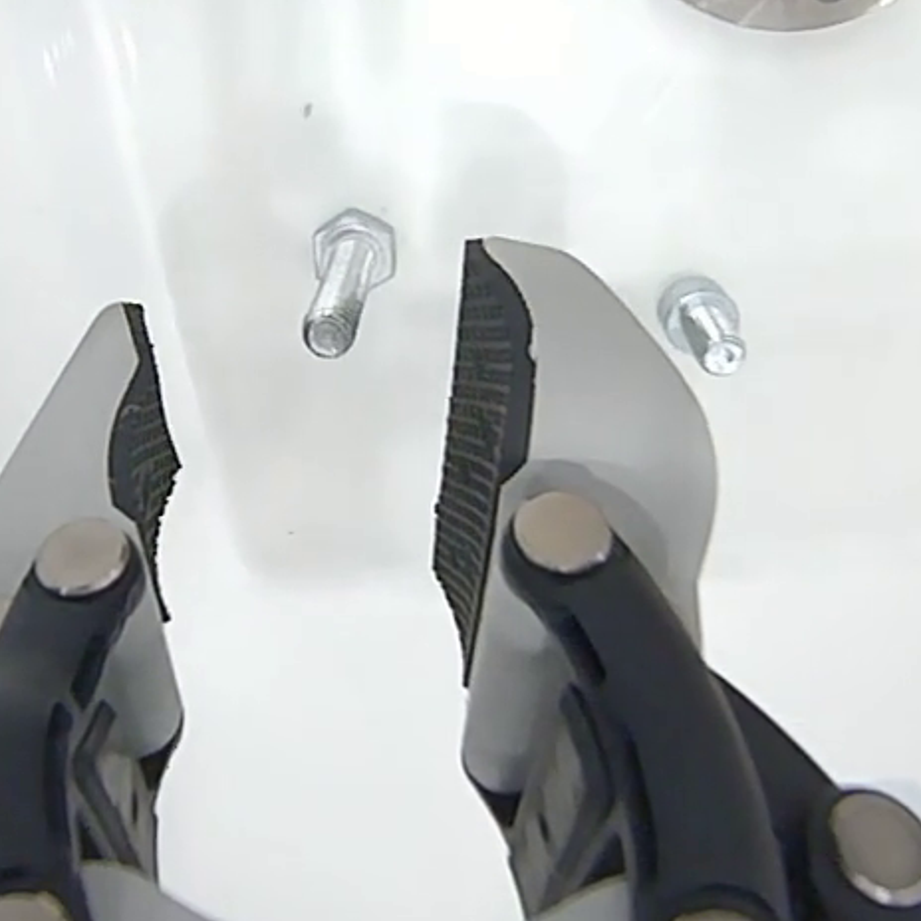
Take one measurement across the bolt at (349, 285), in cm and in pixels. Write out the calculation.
True size ≈ 2.5 cm
Opposite edges: (341, 354), (359, 210)
Size in the image = √((359 − 341)² + (354 − 210)²) = 145 px
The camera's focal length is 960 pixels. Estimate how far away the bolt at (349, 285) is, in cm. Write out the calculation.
Depth = focal length × true size ÷ size in the image = 960 × 2.5 ÷ 145 = 16.6 cm
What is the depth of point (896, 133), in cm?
15.2
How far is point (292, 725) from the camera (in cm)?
21.9
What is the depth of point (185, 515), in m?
0.198
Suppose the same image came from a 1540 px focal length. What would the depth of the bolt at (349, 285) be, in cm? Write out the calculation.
Depth = focal length × true size ÷ size in the image = 1540 × 2.5 ÷ 145 = 26.6 cm
